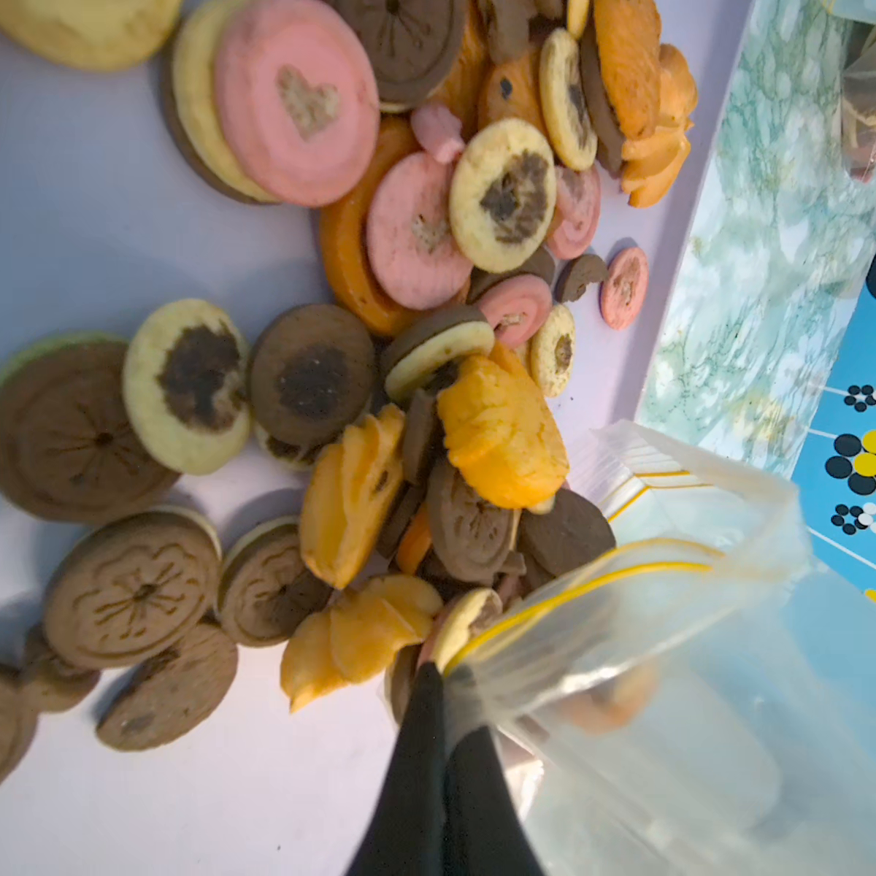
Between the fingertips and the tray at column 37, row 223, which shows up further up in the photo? the tray at column 37, row 223
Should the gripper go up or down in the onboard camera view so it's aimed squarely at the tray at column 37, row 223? up
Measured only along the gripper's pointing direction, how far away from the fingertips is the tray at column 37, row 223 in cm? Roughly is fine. 2 centimeters
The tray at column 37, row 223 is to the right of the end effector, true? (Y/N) N
